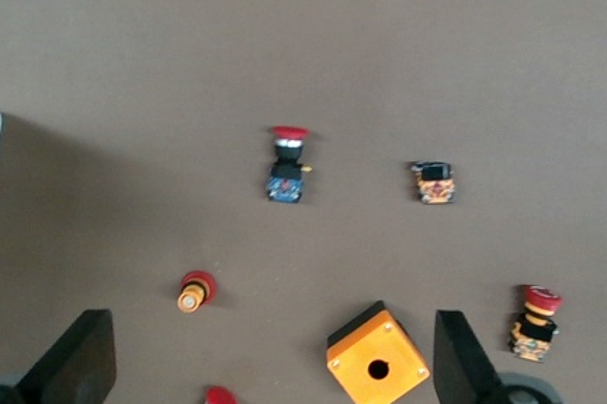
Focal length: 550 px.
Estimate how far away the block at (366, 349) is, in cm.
55.0
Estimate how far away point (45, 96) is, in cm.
59.0
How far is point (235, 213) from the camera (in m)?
0.596
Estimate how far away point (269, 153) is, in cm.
59.3
